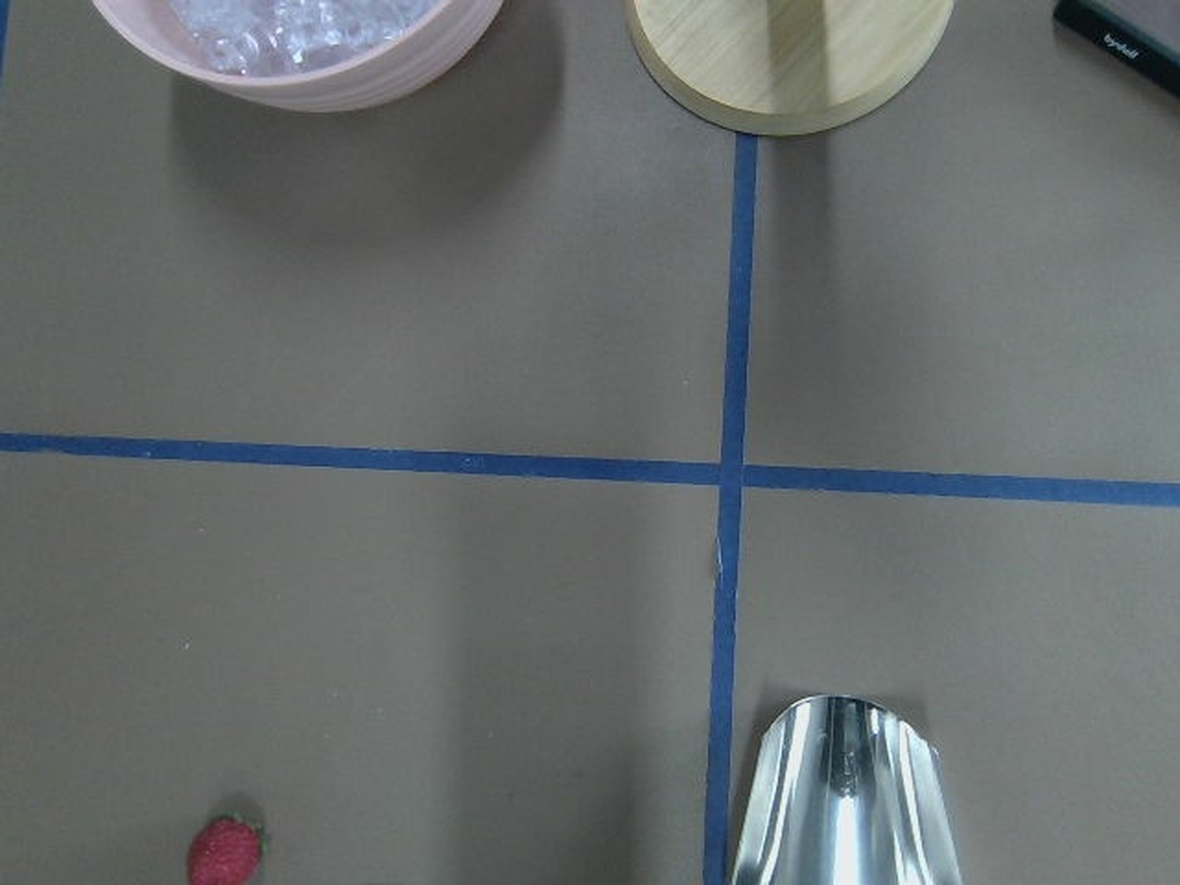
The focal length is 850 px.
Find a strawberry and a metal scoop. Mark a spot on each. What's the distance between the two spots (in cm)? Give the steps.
Strawberry: at (227, 849), depth ≈ 38.5 cm
Metal scoop: at (845, 810), depth ≈ 35.4 cm
Gap in the image plane ≈ 27.2 cm
Depth gap = 38.5 - 35.4 = 3.1 cm
Distance = sqrt(gap in the image plane^2 + depth gap^2) = sqrt(27.2^2 + 3.1^2) = 27.4 cm
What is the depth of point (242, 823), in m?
0.400
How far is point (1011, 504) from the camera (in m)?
0.369
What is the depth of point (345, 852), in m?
0.397
